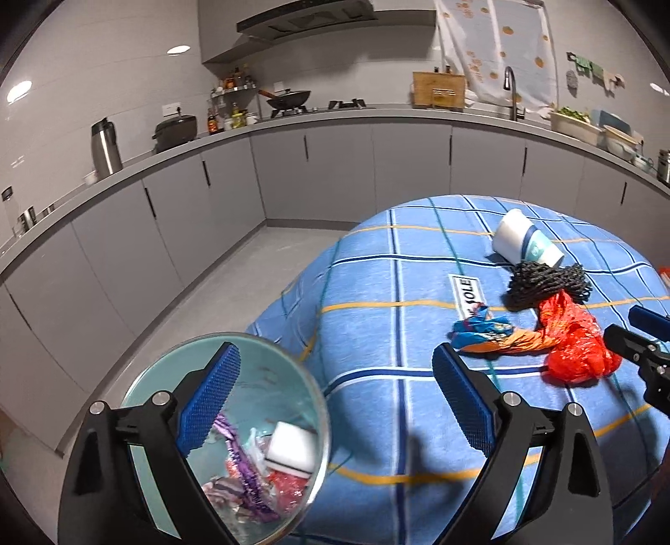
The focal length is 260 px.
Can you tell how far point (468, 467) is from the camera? 10.9 cm
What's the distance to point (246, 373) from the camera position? 27.7 cm
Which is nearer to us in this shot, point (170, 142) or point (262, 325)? point (262, 325)
